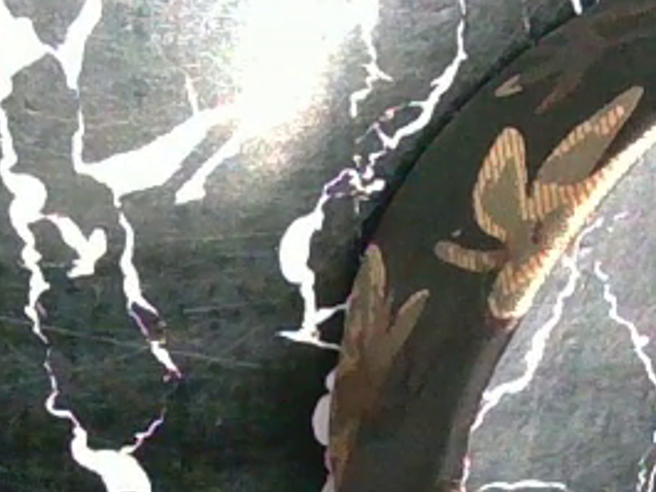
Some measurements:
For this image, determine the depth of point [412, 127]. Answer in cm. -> The camera is 14.4 cm from point [412, 127].
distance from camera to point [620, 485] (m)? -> 0.179 m, roughly.
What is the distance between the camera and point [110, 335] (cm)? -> Its depth is about 13.7 cm.
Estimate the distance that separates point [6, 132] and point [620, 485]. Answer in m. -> I get 0.116 m.
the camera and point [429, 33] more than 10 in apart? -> no
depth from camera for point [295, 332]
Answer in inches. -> Roughly 5.8 in.
